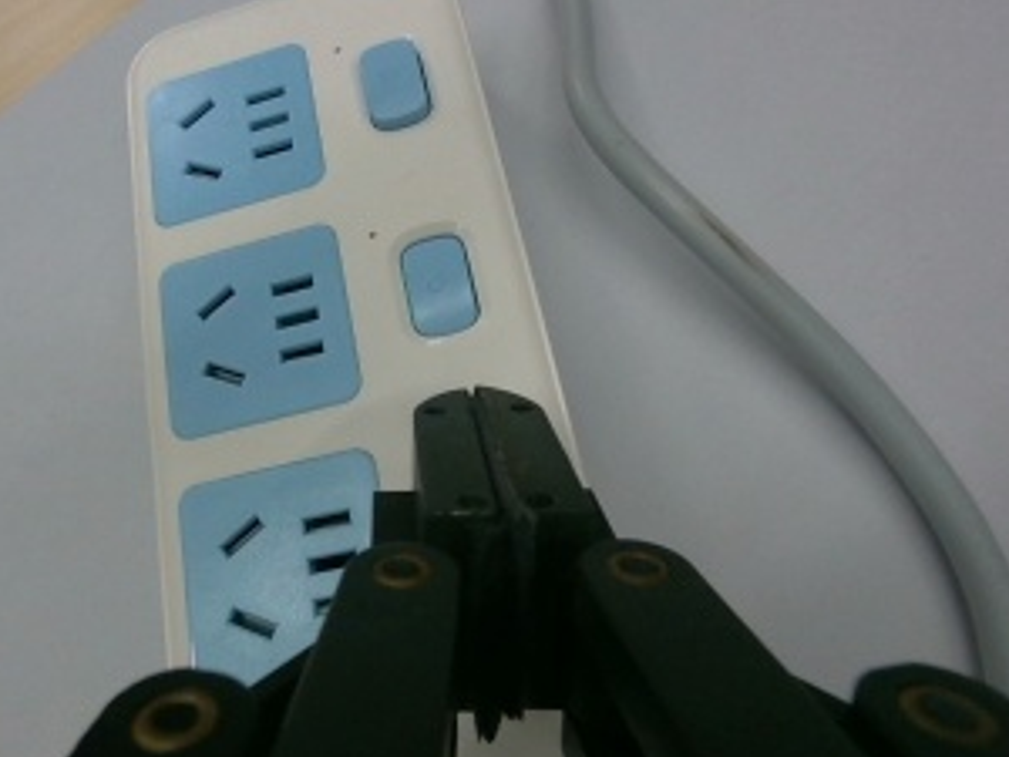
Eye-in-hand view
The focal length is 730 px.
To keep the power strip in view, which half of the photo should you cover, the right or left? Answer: right
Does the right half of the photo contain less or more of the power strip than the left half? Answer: less
